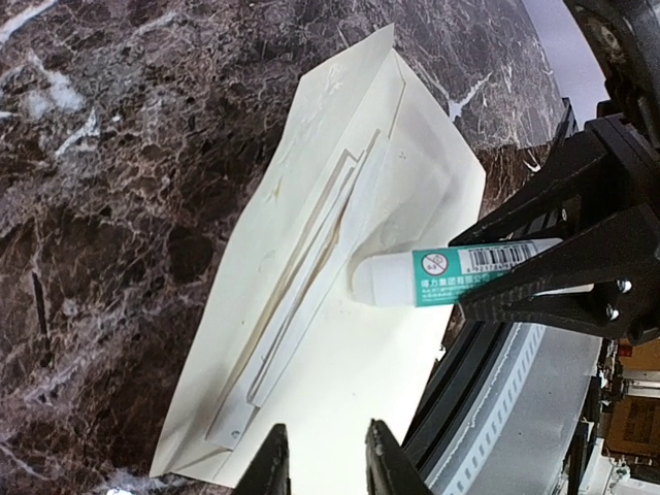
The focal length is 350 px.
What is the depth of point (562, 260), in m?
0.099
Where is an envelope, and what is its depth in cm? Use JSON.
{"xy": [372, 174], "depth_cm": 15.4}
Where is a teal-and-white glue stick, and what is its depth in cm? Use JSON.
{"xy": [431, 277], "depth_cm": 12.7}
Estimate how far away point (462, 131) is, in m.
0.212
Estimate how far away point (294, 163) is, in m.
0.128
